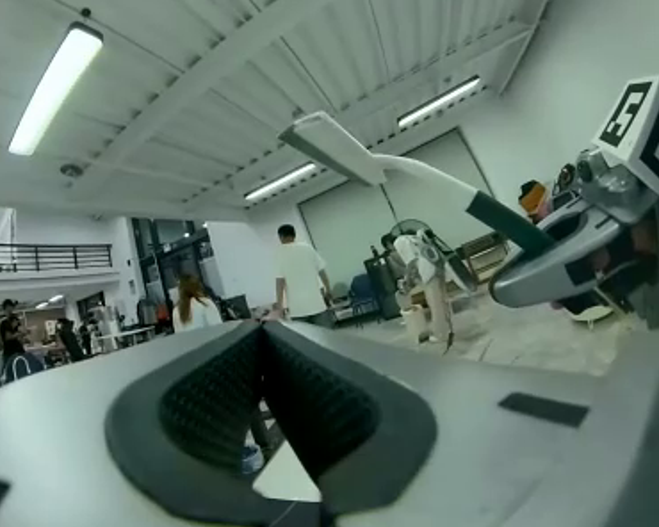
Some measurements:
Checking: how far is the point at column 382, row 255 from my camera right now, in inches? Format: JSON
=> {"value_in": 183.5}
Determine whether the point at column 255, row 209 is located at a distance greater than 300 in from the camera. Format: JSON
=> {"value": false}
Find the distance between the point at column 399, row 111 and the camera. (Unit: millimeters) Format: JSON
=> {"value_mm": 3631}
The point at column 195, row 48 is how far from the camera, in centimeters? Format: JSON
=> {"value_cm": 126.2}
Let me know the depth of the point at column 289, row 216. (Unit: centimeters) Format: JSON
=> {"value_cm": 483.5}
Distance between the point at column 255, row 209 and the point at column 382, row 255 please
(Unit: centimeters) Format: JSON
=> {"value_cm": 242.8}
